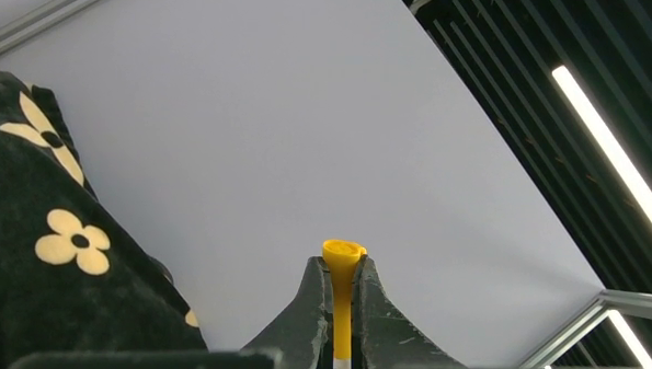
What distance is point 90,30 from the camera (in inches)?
34.64

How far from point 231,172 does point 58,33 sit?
15.58 inches

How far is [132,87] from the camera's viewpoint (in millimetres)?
877

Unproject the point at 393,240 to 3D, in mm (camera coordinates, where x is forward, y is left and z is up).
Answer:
(886, -129, -106)

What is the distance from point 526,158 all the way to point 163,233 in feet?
8.44

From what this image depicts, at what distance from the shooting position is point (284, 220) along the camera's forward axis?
2.866ft

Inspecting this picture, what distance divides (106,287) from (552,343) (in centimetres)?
77.7

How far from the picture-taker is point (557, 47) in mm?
2137

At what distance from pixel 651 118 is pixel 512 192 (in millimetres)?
1453

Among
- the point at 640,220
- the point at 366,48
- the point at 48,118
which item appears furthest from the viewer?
the point at 640,220

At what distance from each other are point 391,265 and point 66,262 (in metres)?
0.53

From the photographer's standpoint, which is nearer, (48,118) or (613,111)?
(48,118)

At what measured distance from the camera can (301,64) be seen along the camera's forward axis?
911 millimetres

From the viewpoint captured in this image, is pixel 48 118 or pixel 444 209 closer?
pixel 48 118

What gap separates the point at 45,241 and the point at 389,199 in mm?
558

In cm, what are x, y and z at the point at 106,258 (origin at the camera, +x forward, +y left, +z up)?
(69.3, 31.8, -10.9)

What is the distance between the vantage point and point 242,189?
0.87 meters

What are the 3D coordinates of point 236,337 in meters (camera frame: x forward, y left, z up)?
(0.840, 0.160, -0.274)

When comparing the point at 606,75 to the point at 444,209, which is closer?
the point at 444,209

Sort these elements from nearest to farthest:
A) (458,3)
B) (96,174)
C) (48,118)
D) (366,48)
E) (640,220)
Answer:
(48,118) → (96,174) → (366,48) → (640,220) → (458,3)

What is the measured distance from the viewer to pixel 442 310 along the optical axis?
87.8cm

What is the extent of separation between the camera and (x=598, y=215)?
8.539ft

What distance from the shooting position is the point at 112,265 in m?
0.70
